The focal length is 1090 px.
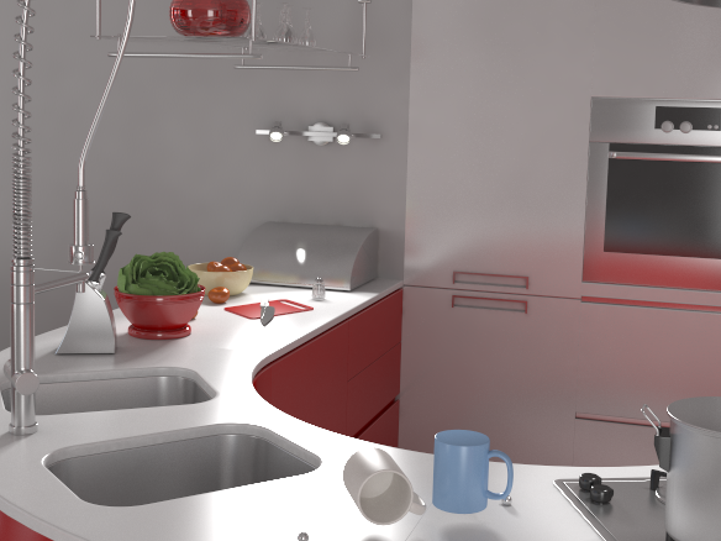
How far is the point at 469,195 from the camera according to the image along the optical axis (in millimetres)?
3637

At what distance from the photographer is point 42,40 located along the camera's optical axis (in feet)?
13.2

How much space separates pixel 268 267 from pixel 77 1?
4.23 feet

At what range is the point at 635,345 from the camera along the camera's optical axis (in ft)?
11.6

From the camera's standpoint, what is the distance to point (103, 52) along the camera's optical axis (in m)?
3.97

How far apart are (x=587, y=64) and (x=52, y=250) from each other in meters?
2.09

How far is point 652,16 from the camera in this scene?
3388mm

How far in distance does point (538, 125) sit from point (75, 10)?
175 cm

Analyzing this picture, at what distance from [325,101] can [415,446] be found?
1.23m

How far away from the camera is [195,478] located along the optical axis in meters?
2.02

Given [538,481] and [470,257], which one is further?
[470,257]

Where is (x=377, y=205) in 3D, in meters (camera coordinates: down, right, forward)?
(-0.22, 0.06, 3.74)

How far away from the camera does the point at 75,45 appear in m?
4.00

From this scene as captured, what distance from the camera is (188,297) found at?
271 cm

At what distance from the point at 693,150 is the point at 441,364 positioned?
3.57 feet

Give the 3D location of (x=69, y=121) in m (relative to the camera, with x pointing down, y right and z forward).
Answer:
(-0.55, -1.08, 4.05)

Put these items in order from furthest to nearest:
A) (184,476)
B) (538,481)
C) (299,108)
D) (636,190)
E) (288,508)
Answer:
(299,108) → (636,190) → (184,476) → (538,481) → (288,508)

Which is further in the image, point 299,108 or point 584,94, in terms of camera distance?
point 299,108

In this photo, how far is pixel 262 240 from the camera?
12.0ft

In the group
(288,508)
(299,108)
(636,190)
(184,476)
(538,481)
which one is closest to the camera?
(288,508)

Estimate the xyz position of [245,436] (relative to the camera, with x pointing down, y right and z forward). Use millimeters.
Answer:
(307, -214, 2044)

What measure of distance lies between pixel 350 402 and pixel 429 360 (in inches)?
22.8

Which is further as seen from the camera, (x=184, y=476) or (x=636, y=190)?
(x=636, y=190)
